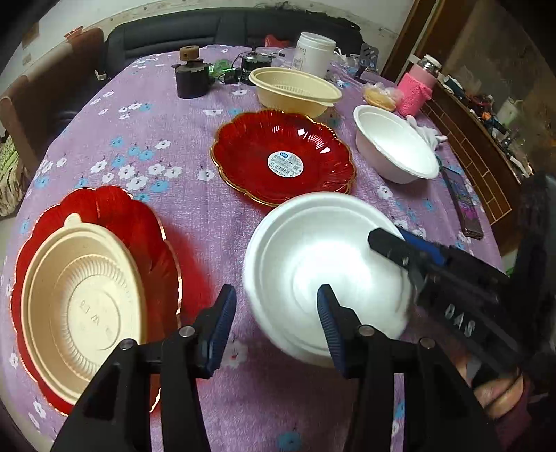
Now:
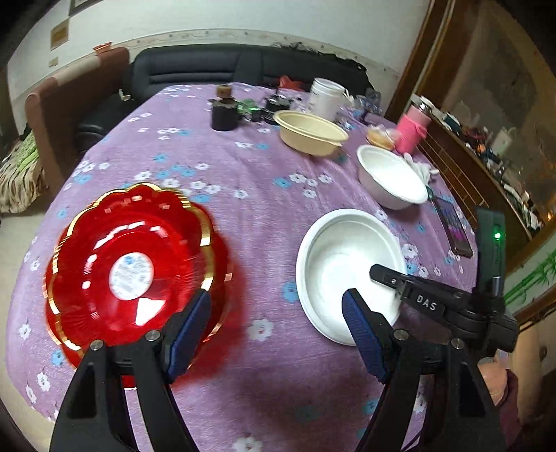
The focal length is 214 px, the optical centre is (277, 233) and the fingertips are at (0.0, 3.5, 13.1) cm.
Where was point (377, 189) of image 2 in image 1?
[378, 159]
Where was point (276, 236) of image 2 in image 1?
[249, 228]
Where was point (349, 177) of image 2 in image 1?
[345, 144]
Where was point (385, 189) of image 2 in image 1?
[388, 159]
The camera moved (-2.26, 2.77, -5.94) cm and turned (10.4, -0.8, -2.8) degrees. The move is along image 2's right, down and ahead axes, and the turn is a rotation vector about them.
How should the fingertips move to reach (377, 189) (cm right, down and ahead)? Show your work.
Same point in image 1: (378, 159)
Lens distortion: too large to triangulate
Depth ≈ 30.4 cm
Right of the camera ≈ 15.7 cm
Down from the camera ≈ -6.9 cm
From the fingertips = (right, down, depth) − fingertips = (15.7, -6.9, 30.4) − (0.0, 3.5, 13.1) = (15.7, -10.4, 17.3) cm
If I closed now, would that point be between the fingertips? no
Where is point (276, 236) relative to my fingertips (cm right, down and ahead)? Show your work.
Same point in image 1: (249, 228)
Lens distortion: small
Without the rotation = (249, 228) rotated by (-10.4, 0.8, 2.8) degrees = (251, 266)
Disparity in y = 266 − 236 = 30 px
Pixels from centre = 266 − 233 = 33 px
Depth = (focal length × move down − pixels from centre × move ahead) ÷ disparity = (214 × 2.77 − 33 × (-5.94)) ÷ 30 = (592.78 − (-196.02)) ÷ 30 = 788.8 ÷ 30 = 26.3 cm
Right of the camera = (x − centre x) × depth ÷ focal length = (276 − 277) × 26.3 ÷ 214 = -0.1 cm
Down from the camera = (y − centre y) × depth ÷ focal length = (236 − 233) × 26.3 ÷ 214 = 0.4 cm
From the fingertips = (right, down, depth) − fingertips = (-0.1, 0.4, 26.3) − (0.0, 3.5, 13.1) = (-0.1, -3.1, 13.2) cm
If I closed now, would that point be between the fingertips? no
